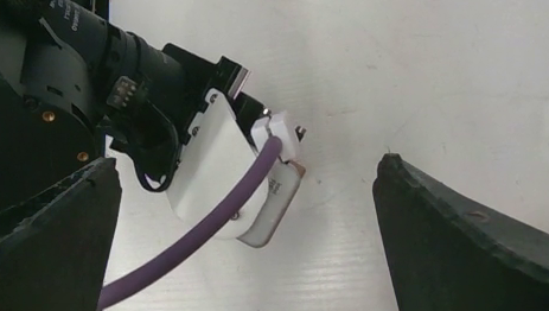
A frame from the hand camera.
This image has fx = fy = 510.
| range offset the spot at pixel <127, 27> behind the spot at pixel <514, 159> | 71 millimetres |
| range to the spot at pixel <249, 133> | 269 millimetres |
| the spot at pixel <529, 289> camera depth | 71 millimetres |
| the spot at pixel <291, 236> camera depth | 388 millimetres |
